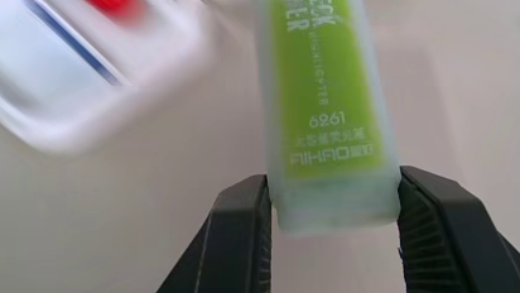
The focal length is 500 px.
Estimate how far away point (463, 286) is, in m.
0.063
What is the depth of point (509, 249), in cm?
6.7
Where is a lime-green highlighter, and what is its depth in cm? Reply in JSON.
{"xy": [317, 44], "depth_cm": 9.9}
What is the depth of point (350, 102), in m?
0.094
